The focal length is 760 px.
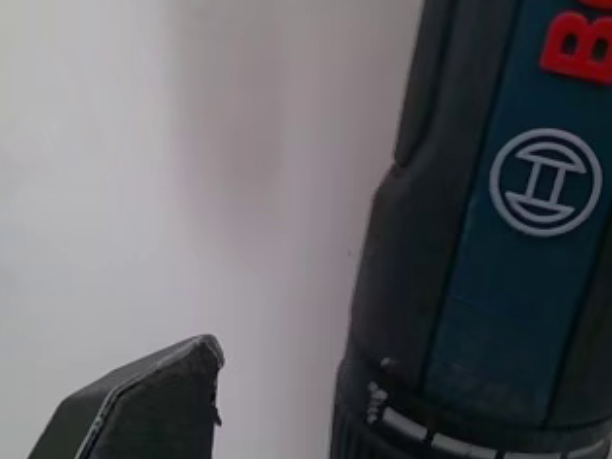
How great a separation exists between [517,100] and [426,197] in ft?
0.054

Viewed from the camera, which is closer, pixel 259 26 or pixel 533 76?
pixel 533 76

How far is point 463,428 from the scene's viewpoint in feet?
0.314

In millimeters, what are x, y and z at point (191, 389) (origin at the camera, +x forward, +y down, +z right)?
(101, 21, -15)

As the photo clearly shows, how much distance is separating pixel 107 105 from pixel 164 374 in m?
0.054

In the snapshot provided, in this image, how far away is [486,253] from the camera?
0.088m

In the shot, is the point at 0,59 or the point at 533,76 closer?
the point at 533,76

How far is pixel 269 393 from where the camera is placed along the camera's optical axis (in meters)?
0.133

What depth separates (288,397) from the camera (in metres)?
0.132

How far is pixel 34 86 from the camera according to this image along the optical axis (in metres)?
0.132

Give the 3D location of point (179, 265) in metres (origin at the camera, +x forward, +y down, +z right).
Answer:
(0.133, 0.006, -0.021)

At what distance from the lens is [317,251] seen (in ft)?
0.404

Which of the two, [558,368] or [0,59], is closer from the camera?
[558,368]

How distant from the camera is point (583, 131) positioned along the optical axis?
0.079 meters

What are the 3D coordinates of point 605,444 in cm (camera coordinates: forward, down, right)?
(9.8, 2.9, 4.1)

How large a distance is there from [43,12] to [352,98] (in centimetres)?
5.2

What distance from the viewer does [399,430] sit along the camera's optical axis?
0.099 metres

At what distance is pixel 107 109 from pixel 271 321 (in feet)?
0.143

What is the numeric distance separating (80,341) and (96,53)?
53 mm

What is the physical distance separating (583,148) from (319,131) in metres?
0.047

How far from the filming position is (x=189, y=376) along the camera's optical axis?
10.1 centimetres
